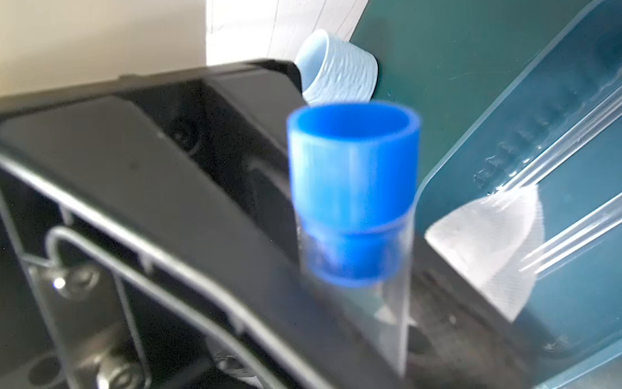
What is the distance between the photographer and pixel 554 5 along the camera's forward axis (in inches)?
12.38

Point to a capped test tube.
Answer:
(354, 171)

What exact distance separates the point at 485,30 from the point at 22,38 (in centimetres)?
40.3

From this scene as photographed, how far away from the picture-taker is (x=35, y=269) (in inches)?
2.88

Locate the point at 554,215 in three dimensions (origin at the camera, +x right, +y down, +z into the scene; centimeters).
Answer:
(18.7, 1.5, 27.3)

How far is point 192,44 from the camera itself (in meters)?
0.10

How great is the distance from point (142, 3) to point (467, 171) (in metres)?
0.27

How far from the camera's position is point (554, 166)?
0.917 ft

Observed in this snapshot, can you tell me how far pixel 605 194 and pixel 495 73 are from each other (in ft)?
0.51

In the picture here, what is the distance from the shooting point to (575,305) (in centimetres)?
24.9

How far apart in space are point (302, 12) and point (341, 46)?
0.474 ft

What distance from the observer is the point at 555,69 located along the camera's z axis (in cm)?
24.8

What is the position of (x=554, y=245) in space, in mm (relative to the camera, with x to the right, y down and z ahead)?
(183, 35, 268)

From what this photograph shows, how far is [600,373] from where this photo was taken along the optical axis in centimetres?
23.1

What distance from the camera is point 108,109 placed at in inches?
2.84
